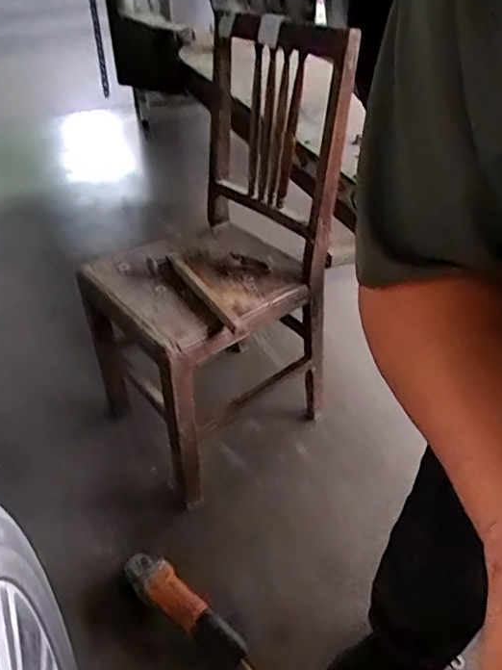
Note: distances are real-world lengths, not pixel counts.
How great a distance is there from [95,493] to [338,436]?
582mm

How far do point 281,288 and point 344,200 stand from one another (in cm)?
29.7

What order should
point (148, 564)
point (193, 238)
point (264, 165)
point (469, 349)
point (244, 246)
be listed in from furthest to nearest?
point (193, 238) > point (244, 246) > point (264, 165) > point (148, 564) > point (469, 349)

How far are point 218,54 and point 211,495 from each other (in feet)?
3.020

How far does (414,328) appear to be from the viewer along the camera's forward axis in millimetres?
319

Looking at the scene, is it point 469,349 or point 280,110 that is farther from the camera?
point 280,110

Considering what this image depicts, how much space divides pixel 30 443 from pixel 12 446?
0.040 m

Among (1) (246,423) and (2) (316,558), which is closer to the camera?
(2) (316,558)

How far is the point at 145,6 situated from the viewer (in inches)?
80.57

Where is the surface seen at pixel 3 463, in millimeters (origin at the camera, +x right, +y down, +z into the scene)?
(-567, 294, 1233)

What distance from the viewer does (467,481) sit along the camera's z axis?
0.254 m

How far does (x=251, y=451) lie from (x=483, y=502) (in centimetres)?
107.7

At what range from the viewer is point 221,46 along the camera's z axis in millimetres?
1075

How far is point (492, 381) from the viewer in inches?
11.05

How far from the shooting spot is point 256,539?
1162mm

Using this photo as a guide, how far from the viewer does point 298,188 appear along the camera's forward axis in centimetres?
113.7

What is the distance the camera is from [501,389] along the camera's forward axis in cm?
27.9

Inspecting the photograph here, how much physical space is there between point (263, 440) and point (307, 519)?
0.214 meters

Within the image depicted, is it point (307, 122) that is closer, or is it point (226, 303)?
point (226, 303)

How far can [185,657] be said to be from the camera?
995 mm

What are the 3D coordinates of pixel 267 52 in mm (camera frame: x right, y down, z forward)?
(31, -525, 1010)

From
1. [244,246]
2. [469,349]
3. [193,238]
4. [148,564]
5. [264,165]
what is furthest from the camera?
[193,238]

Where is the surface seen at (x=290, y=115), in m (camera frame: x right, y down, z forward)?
(0.077, -0.423, 1.044)
